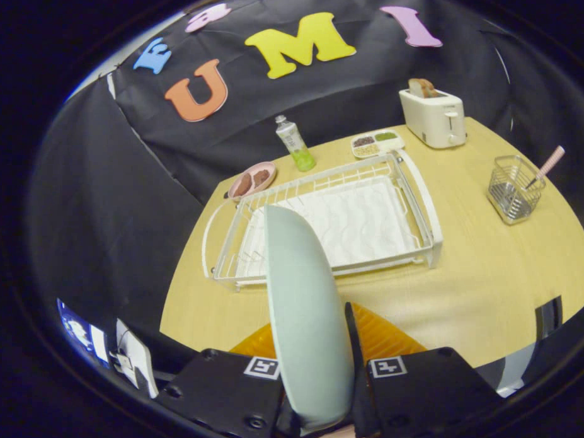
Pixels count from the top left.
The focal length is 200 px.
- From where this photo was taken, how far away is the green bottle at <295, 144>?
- 56.1 cm from the camera.
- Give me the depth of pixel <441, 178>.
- Approximately 36.1 cm.
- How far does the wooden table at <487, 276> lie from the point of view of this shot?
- 18.1 cm from the camera.
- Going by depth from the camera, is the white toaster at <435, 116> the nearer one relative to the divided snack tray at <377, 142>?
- Yes
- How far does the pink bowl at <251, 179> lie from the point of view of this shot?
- Somewhere near 73.1 cm.
